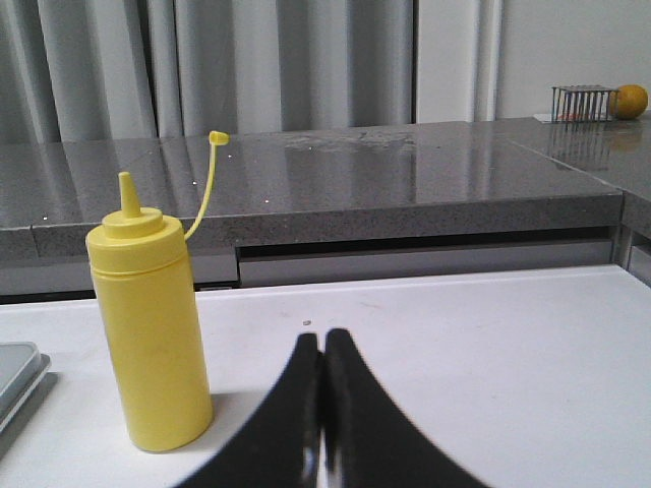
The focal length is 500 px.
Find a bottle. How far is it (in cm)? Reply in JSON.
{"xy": [143, 284], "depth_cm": 32.0}
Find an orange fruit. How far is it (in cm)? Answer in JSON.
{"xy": [632, 96], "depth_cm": 100.8}
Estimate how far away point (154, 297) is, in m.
0.325
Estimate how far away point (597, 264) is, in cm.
62.1
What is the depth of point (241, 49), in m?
1.160
